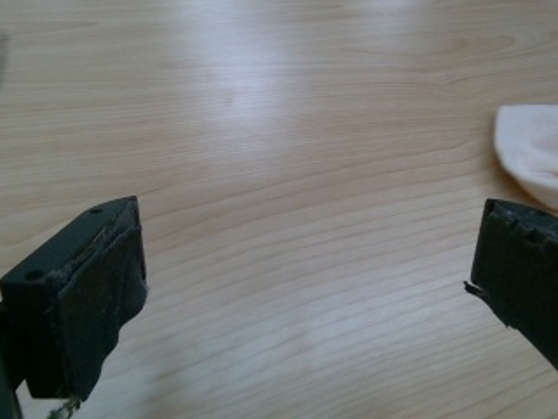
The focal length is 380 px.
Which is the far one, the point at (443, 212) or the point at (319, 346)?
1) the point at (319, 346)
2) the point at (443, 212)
2
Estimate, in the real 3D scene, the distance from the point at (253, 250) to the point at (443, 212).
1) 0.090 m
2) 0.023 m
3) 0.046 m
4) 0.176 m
1
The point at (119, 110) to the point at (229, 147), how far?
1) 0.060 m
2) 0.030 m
1
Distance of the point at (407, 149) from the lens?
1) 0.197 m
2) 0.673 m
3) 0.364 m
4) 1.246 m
1
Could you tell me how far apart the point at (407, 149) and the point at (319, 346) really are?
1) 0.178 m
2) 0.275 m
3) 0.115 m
3
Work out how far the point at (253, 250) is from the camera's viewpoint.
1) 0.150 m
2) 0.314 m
1
